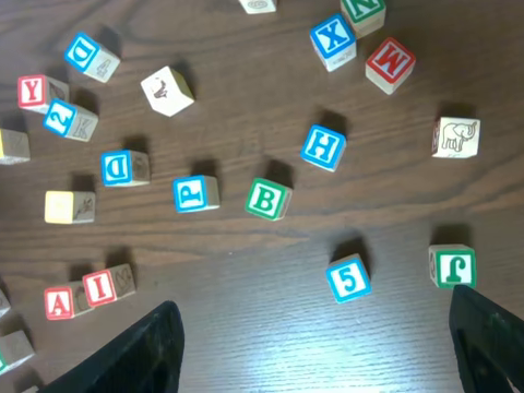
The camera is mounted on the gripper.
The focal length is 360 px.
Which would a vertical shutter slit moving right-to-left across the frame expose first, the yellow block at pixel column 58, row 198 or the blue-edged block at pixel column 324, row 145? the blue-edged block
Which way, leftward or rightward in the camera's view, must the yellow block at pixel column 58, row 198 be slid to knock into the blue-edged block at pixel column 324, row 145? rightward
